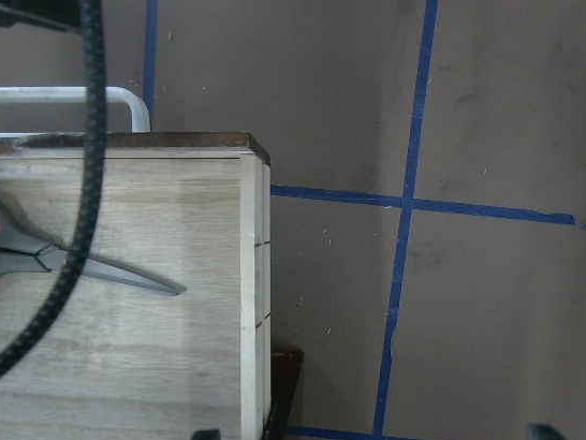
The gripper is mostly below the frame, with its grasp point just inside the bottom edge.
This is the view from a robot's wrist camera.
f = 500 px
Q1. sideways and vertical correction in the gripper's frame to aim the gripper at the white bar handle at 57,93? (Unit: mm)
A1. 190mm left, 147mm up

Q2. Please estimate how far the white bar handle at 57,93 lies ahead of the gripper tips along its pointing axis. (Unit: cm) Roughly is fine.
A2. ~17cm

